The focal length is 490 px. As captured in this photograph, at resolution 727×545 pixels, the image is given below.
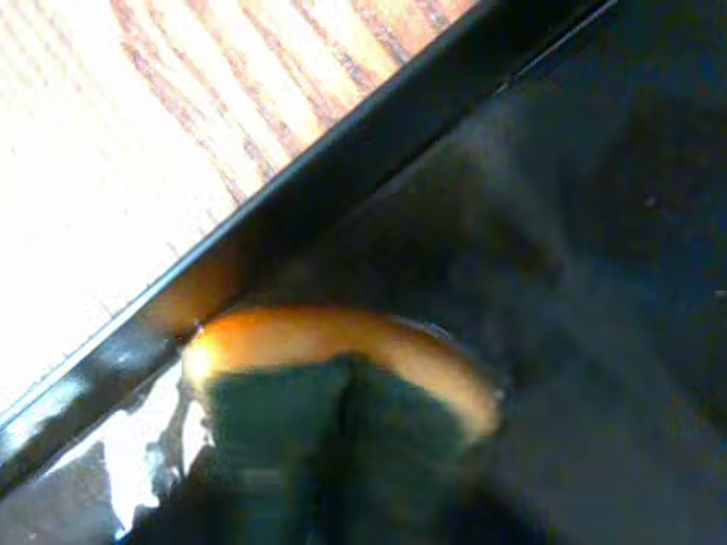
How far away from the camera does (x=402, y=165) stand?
9.4 centimetres

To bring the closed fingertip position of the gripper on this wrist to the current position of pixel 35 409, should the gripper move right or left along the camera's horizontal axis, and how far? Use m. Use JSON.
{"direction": "left", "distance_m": 0.038}

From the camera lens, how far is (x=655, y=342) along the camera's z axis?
3.94 inches

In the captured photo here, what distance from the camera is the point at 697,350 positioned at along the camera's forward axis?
0.10m

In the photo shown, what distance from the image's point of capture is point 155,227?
9.9cm

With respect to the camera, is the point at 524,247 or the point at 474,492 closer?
the point at 474,492

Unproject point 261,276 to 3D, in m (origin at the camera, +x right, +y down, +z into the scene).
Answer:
(-0.020, 0.001, 0.095)

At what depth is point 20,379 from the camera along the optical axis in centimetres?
10.4

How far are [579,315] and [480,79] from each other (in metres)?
0.05

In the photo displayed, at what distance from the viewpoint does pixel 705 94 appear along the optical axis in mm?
94

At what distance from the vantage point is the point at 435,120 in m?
0.09

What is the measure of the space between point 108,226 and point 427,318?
69 mm

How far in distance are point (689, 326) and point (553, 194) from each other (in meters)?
0.04

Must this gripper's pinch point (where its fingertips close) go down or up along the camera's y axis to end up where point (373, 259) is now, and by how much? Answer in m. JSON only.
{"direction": "up", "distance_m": 0.036}

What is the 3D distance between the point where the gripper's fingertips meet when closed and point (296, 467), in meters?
0.02

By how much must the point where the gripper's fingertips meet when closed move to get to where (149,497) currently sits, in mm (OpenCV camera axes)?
(-40, 15, 9)

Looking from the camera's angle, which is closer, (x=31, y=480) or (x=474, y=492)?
(x=474, y=492)

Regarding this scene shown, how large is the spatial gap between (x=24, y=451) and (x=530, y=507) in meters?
0.10

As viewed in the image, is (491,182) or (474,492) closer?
(474,492)

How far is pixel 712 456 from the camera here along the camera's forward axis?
103 millimetres

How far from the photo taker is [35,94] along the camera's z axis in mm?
96

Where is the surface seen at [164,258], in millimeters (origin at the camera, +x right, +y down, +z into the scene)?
(-41, -3, 100)

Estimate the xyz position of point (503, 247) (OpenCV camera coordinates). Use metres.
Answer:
(0.027, -0.005, 0.098)

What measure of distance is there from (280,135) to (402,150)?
0.082 ft

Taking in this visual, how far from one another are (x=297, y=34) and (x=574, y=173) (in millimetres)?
59
